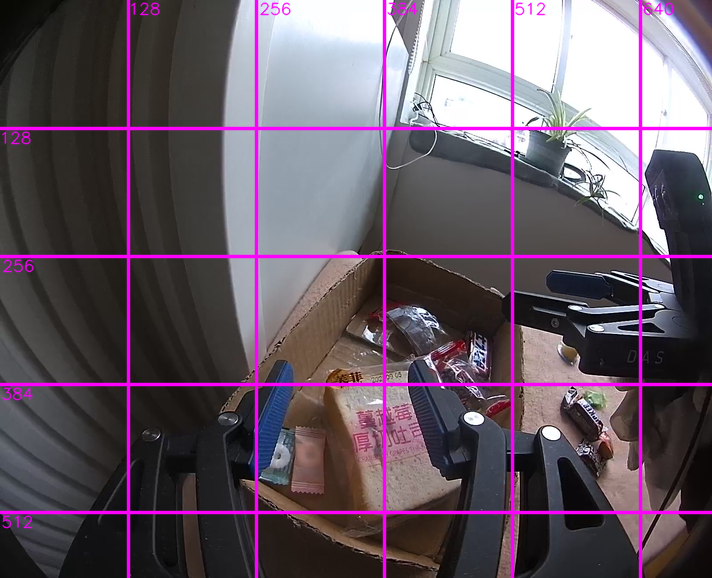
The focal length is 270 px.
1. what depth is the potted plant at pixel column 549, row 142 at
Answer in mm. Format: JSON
{"value_mm": 536}
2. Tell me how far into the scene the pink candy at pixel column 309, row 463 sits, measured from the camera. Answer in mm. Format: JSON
{"value_mm": 162}
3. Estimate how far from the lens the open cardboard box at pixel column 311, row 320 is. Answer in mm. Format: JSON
{"value_mm": 204}
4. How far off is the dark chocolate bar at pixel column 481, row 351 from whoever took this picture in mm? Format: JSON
{"value_mm": 245}
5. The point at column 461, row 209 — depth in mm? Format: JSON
{"value_mm": 694}
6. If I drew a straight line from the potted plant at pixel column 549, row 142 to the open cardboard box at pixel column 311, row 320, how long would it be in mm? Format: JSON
{"value_mm": 824}
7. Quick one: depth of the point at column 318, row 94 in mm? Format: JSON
{"value_mm": 183}
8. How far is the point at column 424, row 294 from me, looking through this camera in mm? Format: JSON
{"value_mm": 306}
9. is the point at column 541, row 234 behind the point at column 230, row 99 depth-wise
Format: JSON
{"value": true}
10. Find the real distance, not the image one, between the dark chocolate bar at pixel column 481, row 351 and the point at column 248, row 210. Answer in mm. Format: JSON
{"value_mm": 237}
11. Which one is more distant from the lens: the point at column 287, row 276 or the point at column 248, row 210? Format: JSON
{"value": "point at column 287, row 276"}
